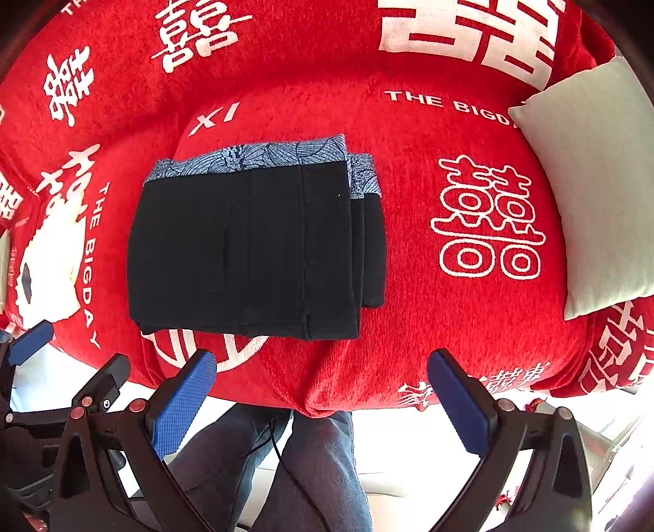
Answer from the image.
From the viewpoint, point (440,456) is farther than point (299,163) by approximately 527 mm.
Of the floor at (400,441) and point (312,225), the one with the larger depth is the floor at (400,441).
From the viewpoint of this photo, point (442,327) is 258 mm away.
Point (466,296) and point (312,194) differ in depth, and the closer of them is point (312,194).
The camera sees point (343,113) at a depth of 307 mm.
